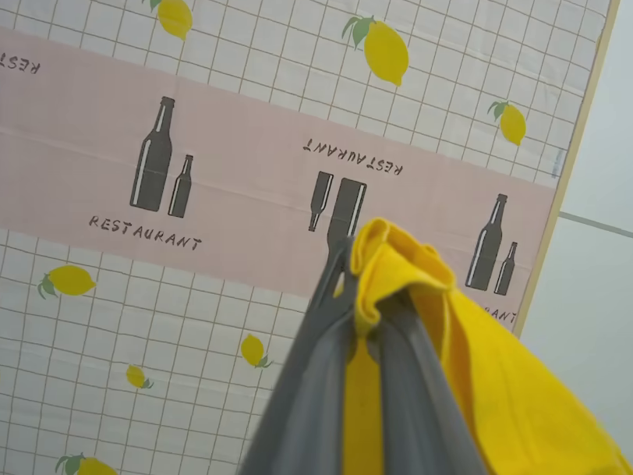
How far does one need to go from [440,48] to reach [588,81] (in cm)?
29.6

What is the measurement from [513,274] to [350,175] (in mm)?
363

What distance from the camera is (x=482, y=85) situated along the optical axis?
2.059ft

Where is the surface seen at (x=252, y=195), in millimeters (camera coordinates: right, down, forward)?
(-102, -69, 626)

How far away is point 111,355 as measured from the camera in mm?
649

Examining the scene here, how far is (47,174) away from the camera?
1.948 ft

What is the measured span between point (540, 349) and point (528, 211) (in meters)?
0.310

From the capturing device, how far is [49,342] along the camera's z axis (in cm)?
63.7

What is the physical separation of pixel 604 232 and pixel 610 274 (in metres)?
0.094

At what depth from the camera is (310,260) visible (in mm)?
652

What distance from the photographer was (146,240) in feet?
2.043

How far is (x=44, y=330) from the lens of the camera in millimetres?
633

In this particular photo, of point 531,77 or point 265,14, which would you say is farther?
point 531,77

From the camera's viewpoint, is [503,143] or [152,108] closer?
[152,108]

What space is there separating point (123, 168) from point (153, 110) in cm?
10.0

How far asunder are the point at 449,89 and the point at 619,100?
1.251 feet

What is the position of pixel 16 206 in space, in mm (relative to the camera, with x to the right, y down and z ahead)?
(-456, -48, 598)

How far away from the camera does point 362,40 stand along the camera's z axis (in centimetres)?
59.9

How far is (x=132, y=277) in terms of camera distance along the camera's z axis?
63.0cm

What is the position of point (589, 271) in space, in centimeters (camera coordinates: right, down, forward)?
(57.3, 7.3, 75.1)

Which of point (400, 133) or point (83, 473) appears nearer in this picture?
point (400, 133)
